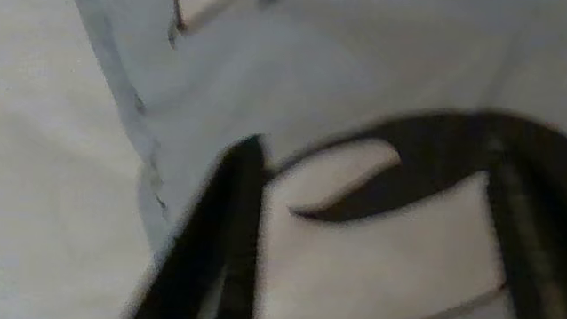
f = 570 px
[request] Camera distance of the surface at (339, 155)?
[A] 29.0 centimeters
[B] 59.0 centimeters
[reply] A
[request] Not the pixel distance, the real one: how far is the surface at (339, 155) from the surface at (472, 301)?
[A] 6.8 centimeters
[B] 10.3 centimeters
[reply] B
[request] Let me know the depth of the surface at (237, 59).
[A] 85.1 centimeters
[B] 22.5 centimeters
[C] 35.0 centimeters
[D] 54.6 centimeters
[reply] C
[request] Estimate how far from the lens the surface at (115, 261) is.
[A] 15.0 centimeters
[B] 32.9 centimeters
[C] 72.0 centimeters
[reply] B
